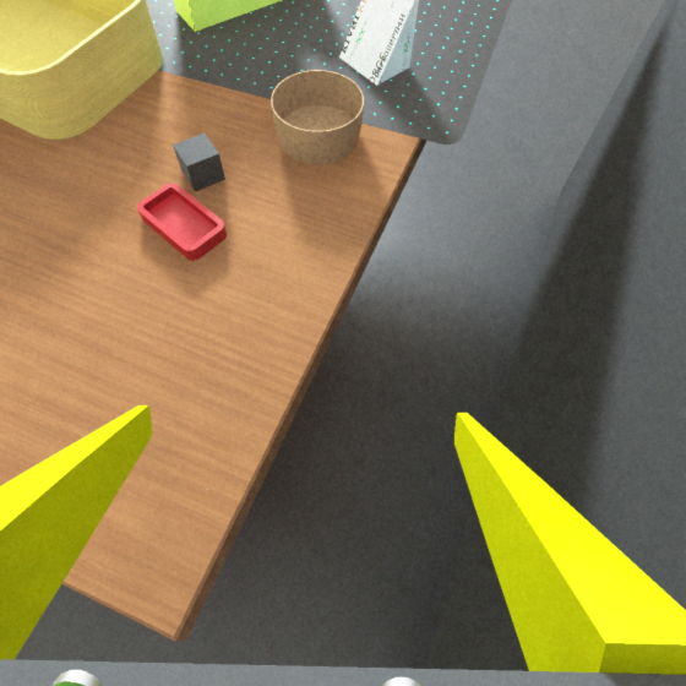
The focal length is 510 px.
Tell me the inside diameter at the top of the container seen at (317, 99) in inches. 3.1 inches
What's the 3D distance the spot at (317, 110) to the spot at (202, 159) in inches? 5.2 inches
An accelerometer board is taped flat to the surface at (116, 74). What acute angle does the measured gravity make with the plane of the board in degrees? 0°
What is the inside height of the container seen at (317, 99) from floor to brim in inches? 1.3 inches
